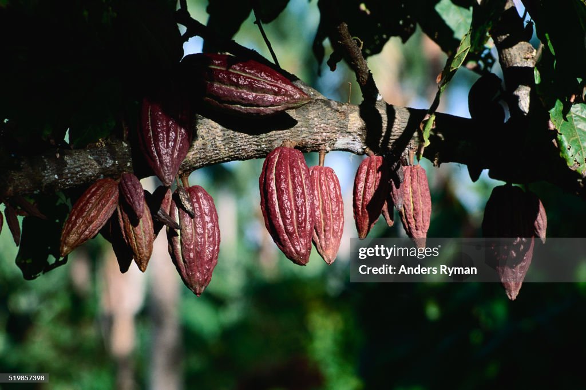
distance camera the cacao pod seen at (241, 85) -> Estimated at 116.0 centimetres.
distance camera the purple cacao pod seen at (288, 203) -> Estimated at 116.2 centimetres.
distance camera the green leaf seen at (42, 237) -> Estimated at 131.3 centimetres.
distance camera the spot at (124, 231) -> Estimated at 113.3 centimetres.
